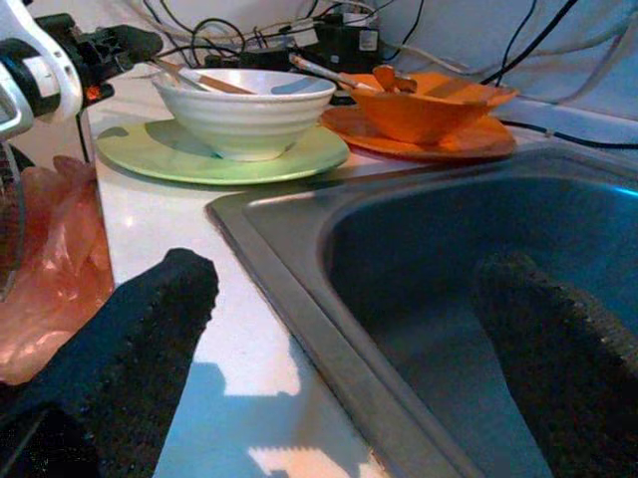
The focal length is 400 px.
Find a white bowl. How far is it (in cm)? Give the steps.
Pixel: (244, 126)
Edges: (170, 111), (317, 118)
Size in pixels = √((317 - 170)² + (118 - 111)²) = 147 px
Actual size ≈ 12.6 cm
Depth = focal length × actual size / size in pixels = 400 × 12.6 / 147 = 34.3 cm
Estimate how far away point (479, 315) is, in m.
0.10
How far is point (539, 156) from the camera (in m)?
0.44
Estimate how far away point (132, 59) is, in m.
0.33
